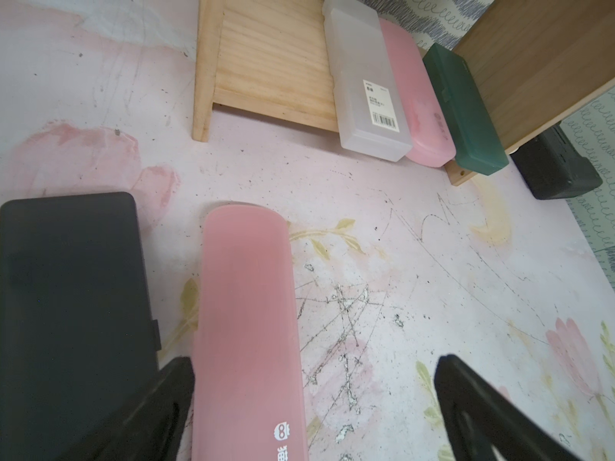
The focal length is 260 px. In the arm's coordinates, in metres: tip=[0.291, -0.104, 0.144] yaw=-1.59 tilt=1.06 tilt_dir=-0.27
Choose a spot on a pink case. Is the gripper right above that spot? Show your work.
Pink case: at (248, 389)
Where the gripper would land: (253, 379)
Error right in the image ~ -0.002 m
Error up in the image ~ -0.006 m
Image right, in the arm's axes = (cos(yaw), sin(yaw)) = (cos(-1.59), sin(-1.59)) = (-0.019, -1.000)
Image up, in the arm's axes = (-sin(yaw), cos(yaw)) = (1.000, -0.019)
Move = error right * image right + error up * image up = -0.002 * (-0.019, -1.000) + (-0.006) * (1.000, -0.019) = (-0.006, 0.002) m
Target = tip + move = (0.291, -0.104) + (-0.006, 0.002) = (0.285, -0.102) m
Distance to move = sqrt((-0.006)**2 + 0.002**2) = 0.006 m
Lined up (within 0.02 m)? 0.006 < 0.02, so yes
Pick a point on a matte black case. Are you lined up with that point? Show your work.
Matte black case: at (77, 338)
Where the gripper would land: (253, 379)
Error right in the image ~ -0.104 m
Error up in the image ~ 0.017 m
Image right, in the arm's axes = (cos(yaw), sin(yaw)) = (cos(-1.59), sin(-1.59)) = (-0.019, -1.000)
Image up, in the arm's axes = (-sin(yaw), cos(yaw)) = (1.000, -0.019)
Move = error right * image right + error up * image up = -0.104 * (-0.019, -1.000) + 0.017 * (1.000, -0.019) = (0.019, 0.104) m
Target = tip + move = (0.291, -0.104) + (0.019, 0.104) = (0.310, 0.000) m
Distance to move = sqrt(0.019**2 + 0.104**2) = 0.106 m
Lined up (within 0.02 m)? 0.106 >= 0.02, so no
